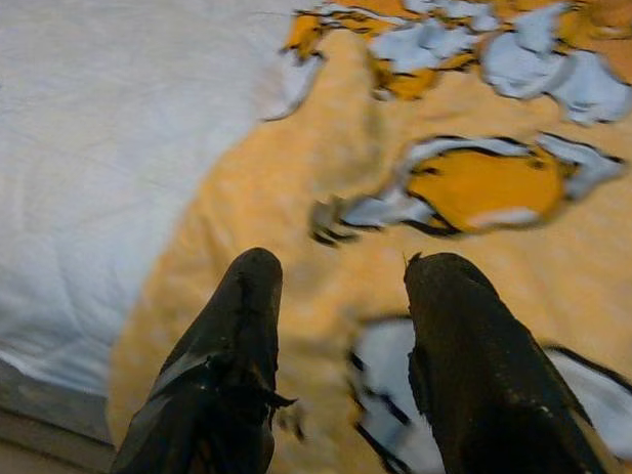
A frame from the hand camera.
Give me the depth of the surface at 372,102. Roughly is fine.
The camera is 0.36 meters from the surface at 372,102.
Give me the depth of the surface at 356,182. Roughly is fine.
The camera is 0.32 meters from the surface at 356,182.
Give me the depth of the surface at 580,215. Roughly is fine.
The camera is 0.32 meters from the surface at 580,215.
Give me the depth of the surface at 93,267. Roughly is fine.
The camera is 0.35 meters from the surface at 93,267.
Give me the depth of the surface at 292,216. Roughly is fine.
The camera is 0.28 meters from the surface at 292,216.
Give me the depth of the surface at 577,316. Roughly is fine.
The camera is 0.26 meters from the surface at 577,316.
